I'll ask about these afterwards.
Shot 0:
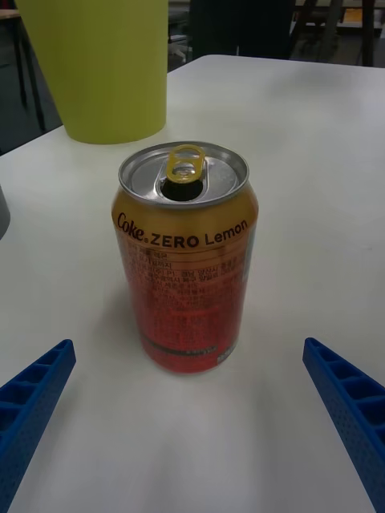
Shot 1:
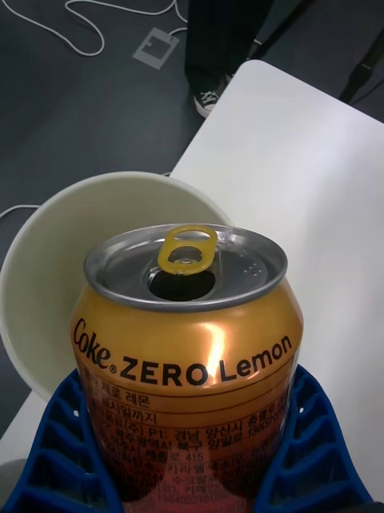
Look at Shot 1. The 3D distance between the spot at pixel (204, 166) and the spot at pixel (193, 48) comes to 88.9 cm.
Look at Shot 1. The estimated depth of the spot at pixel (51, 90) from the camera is 142.7 cm.
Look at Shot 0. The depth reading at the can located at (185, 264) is 12.5 cm.
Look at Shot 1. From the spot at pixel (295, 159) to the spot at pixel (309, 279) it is 22.9 cm.
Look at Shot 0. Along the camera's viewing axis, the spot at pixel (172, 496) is 14.8 cm out.
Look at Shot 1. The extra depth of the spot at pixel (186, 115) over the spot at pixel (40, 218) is 118.1 cm.
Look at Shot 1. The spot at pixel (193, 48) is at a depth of 119.1 cm.
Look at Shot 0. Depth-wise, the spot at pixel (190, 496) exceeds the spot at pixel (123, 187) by 2.4 cm.
